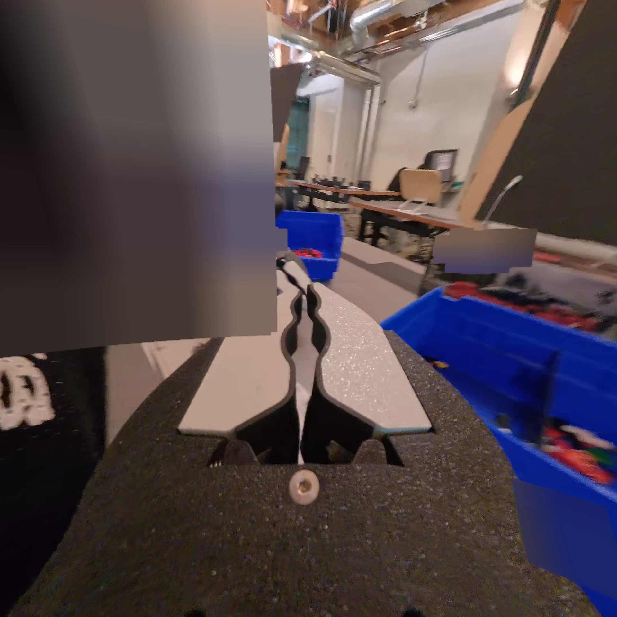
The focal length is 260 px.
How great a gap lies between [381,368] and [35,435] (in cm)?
22.1

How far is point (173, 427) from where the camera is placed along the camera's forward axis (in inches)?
2.53

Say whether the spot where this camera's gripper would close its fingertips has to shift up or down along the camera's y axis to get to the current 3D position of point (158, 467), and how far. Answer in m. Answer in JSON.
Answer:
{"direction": "down", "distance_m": 0.044}

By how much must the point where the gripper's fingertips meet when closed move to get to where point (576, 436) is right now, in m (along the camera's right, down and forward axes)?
(0.284, 0.145, 0.129)

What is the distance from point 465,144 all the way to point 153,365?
556.9 cm

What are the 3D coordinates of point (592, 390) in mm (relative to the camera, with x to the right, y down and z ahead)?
(297, 86, 271)

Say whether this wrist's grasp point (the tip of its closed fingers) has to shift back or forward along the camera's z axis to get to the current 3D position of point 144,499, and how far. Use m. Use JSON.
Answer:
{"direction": "back", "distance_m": 0.093}

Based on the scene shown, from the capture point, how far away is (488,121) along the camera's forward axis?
4.02m

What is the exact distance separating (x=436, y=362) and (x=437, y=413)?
332mm

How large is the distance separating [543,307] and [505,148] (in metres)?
0.33

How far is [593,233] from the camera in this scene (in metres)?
0.40

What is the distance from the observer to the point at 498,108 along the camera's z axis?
13.089ft

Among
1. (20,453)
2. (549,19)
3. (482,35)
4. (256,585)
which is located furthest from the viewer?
(482,35)

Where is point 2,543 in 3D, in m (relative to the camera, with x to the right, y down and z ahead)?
(-0.194, 0.149, 0.164)

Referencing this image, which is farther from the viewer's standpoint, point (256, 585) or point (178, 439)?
point (178, 439)

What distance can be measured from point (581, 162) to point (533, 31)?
5473 mm

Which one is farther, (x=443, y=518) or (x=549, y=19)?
(x=549, y=19)

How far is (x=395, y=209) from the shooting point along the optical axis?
2151mm

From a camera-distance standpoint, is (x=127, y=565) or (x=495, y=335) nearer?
(x=127, y=565)

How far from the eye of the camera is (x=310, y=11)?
4.22 meters

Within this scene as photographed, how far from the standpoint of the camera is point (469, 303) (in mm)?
335

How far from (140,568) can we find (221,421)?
2.8 centimetres

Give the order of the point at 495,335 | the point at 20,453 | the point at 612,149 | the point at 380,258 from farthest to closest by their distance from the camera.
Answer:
the point at 380,258 → the point at 612,149 → the point at 495,335 → the point at 20,453

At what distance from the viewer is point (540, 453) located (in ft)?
0.48

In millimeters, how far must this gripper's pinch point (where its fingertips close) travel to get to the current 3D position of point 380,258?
711

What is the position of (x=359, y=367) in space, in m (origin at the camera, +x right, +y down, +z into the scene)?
(0.016, 0.018, 0.080)

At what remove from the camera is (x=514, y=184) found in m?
0.48
